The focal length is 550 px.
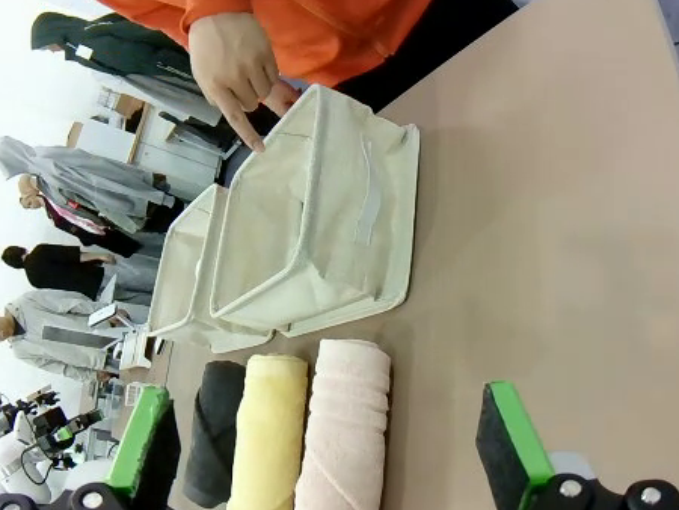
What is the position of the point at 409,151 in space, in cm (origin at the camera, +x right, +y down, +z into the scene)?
(7.8, -11.4, 59.6)

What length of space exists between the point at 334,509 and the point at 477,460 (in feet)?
0.454

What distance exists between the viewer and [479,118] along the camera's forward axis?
52.6 cm

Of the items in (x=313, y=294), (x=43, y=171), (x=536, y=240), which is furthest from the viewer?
(x=43, y=171)

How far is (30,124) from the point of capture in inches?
191.84

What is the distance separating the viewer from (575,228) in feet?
1.285

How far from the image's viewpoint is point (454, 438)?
1.441 feet

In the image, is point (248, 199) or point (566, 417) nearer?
point (566, 417)

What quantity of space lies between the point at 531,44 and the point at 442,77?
0.443 ft

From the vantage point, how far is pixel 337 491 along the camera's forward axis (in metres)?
0.460

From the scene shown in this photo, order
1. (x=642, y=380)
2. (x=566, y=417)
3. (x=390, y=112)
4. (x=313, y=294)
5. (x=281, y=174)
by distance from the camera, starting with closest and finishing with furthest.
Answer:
(x=642, y=380)
(x=566, y=417)
(x=313, y=294)
(x=390, y=112)
(x=281, y=174)

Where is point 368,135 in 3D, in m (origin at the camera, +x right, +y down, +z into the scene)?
(0.032, -0.130, 0.584)

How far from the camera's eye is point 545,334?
392 millimetres

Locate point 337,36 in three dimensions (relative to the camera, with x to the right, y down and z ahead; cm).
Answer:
(-0.3, -31.7, 75.3)

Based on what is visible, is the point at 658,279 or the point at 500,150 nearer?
the point at 658,279

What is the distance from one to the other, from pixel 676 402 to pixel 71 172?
2781mm

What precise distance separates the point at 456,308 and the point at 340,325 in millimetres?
191

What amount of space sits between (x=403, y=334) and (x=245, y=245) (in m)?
0.314

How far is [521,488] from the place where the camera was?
0.342 ft

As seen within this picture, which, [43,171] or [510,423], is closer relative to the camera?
[510,423]

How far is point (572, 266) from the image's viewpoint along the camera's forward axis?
15.22 inches

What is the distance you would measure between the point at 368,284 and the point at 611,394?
0.268 m

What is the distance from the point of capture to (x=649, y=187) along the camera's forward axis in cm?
34.2
